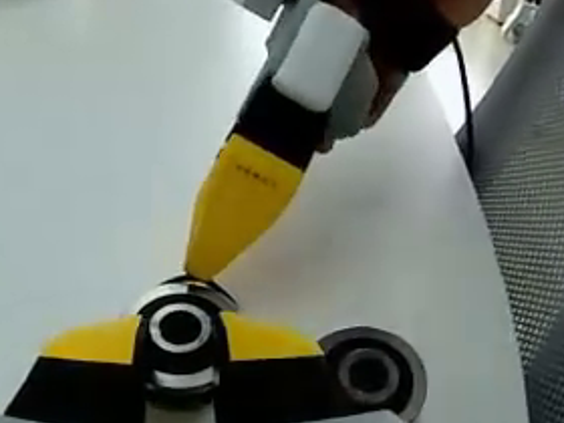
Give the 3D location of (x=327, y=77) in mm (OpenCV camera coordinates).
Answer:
(14, -40, 124)

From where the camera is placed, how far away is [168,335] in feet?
0.42

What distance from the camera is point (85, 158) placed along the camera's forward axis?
0.22 meters

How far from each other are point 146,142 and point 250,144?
13.2 cm

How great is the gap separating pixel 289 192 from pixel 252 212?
0.01 m

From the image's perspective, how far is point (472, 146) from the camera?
26.5 cm

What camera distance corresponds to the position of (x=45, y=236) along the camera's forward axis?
0.562 ft

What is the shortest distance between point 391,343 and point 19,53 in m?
0.40

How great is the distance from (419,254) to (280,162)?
0.320ft

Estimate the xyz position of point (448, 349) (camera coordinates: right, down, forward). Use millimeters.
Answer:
(66, 56, 153)

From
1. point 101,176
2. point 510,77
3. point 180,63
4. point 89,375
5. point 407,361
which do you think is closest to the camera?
point 89,375

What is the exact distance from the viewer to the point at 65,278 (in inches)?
6.17

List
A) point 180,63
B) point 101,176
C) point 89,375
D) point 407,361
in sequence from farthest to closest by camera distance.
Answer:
point 180,63
point 101,176
point 407,361
point 89,375

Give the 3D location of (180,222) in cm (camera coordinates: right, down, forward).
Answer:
(-4.6, 0.6, 19.2)

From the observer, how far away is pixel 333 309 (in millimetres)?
165

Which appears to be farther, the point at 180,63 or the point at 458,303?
the point at 180,63

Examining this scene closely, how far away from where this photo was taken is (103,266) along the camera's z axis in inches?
6.50

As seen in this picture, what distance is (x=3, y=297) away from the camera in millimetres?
143

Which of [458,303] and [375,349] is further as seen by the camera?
[458,303]

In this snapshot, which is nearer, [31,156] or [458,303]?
[458,303]

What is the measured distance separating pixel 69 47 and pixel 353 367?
1.237 ft

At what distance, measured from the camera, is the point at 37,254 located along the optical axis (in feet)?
0.53

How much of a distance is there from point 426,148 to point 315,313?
0.15 metres
